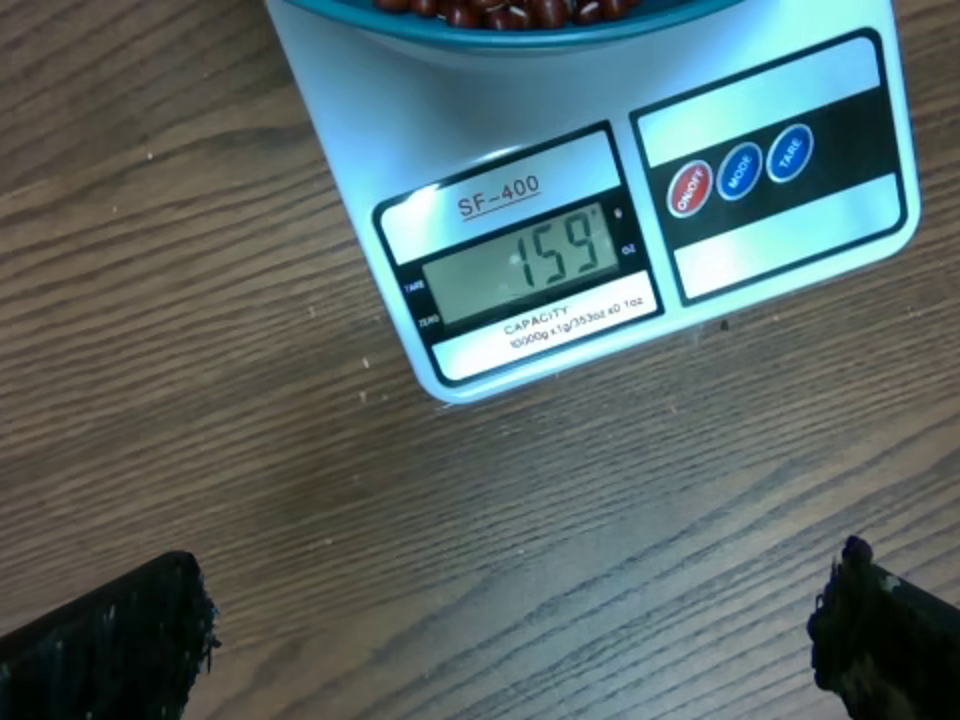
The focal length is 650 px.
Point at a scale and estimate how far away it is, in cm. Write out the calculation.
Position in the image: (601, 191)
Edge pixels: (345, 201), (919, 201)
Size in the image = 919 - 345 = 574 px
Real size ≈ 16.0 cm
Distance = focal length * real size / size in the image = 650 * 16.0 / 574 = 18.1 cm
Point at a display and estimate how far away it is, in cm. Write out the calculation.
Position in the image: (553, 253)
Edge pixels: (432, 293), (609, 234)
Size in the image = sqrt((609 - 432)^2 + (293 - 234)^2) = 187 px
Real size ≈ 5.2 cm
Distance = focal length * real size / size in the image = 650 * 5.2 / 187 = 18.1 cm
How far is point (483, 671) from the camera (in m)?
0.225
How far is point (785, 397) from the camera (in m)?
0.209
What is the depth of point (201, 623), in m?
0.096
